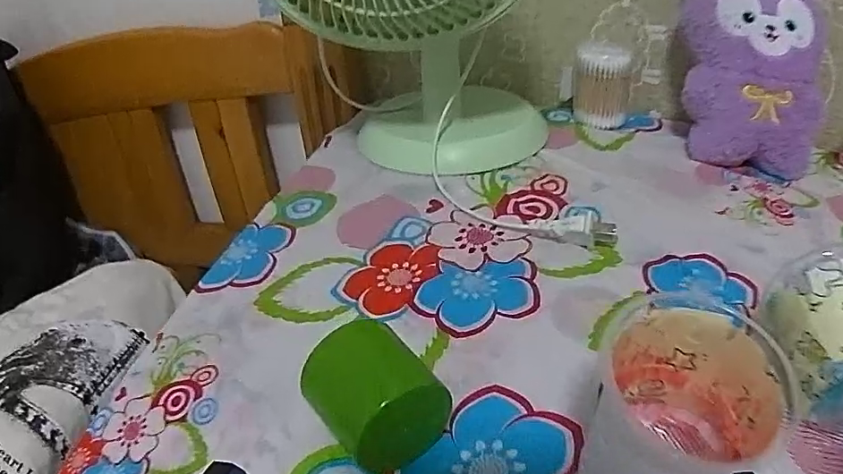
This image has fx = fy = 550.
If the camera can't move and both are equally far away, which of the purple plush toy or the green cup would need a more telephoto setting to fill the picture? The green cup.
If I nudge the green cup away from the purple plush toy, which way does it travel in the photo, left or right? Left.
Claim one says the green cup is the smaller object; claim two says the purple plush toy is the smaller object. Which is right, claim one or claim two? Claim one.
If this shot were printed on clear film and looked at from the back, would the purple plush toy appear on the left or right of the green cup? Left.
Trimming the picture strip by strip from its top, does the green cup survive longer than the purple plush toy? Yes.
